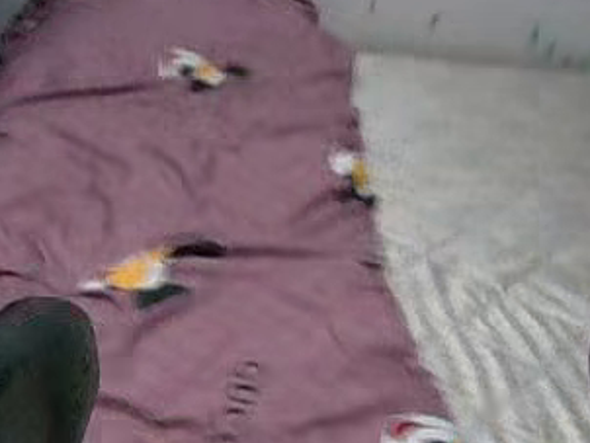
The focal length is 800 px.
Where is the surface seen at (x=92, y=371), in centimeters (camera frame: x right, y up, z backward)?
(-2.7, -2.0, -10.3)

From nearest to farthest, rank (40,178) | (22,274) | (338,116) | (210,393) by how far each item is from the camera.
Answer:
(210,393), (22,274), (40,178), (338,116)

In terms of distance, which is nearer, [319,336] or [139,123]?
[319,336]

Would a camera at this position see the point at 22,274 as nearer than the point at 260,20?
Yes

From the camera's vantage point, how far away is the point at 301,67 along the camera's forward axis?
1.154 meters

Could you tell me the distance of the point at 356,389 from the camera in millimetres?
604

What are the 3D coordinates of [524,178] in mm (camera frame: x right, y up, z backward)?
(293, 53, -1030)

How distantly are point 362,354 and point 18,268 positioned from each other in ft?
1.030

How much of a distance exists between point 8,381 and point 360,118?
108.7 cm

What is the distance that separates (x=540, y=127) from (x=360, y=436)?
0.761m

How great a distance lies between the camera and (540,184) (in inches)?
40.30

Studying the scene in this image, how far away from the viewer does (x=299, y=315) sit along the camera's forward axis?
0.672 metres

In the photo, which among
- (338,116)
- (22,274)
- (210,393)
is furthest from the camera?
(338,116)

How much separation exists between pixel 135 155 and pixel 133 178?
5.0cm

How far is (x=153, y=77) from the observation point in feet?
3.485

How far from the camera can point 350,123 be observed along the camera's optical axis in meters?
1.062

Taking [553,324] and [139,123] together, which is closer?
[553,324]

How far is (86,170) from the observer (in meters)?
0.866

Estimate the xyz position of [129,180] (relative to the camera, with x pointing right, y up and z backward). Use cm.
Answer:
(-17.6, 4.2, -85.5)

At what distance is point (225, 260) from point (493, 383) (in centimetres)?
26.2

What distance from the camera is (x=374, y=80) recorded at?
1272mm

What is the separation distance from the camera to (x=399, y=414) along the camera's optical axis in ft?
1.945

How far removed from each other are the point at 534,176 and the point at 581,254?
0.608 ft
